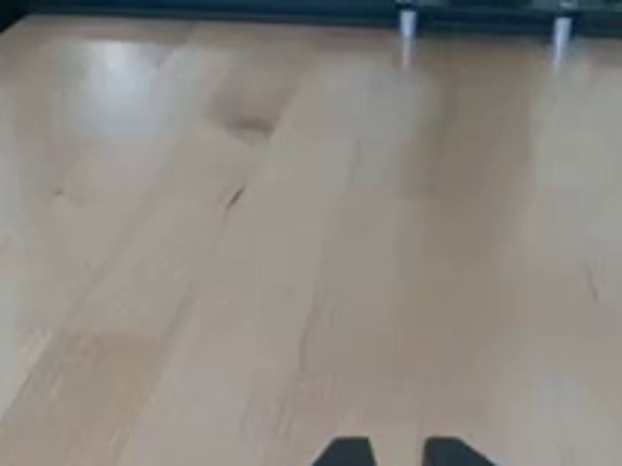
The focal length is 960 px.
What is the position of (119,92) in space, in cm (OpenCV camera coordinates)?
(-12.3, -8.8, 62.7)

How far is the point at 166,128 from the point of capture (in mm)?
570

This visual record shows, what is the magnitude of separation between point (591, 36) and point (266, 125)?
0.301 metres

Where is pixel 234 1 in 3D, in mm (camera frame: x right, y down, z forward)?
(-61, -180, 777)

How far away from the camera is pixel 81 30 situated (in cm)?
74.6

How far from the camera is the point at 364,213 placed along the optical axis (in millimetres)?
473

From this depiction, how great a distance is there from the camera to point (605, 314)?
396 millimetres

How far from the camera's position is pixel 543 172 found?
519 millimetres

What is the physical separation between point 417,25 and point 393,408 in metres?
0.458

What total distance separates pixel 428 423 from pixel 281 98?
0.330 meters

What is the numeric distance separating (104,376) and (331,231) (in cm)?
14.5

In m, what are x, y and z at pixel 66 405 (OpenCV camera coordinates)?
(-0.087, 0.062, 0.336)

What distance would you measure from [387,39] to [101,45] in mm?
210

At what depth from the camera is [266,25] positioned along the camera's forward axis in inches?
29.84

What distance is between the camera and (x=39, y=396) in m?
0.341

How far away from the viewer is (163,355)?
365 mm

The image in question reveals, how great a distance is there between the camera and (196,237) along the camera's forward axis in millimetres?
449

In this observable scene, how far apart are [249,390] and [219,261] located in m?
0.097
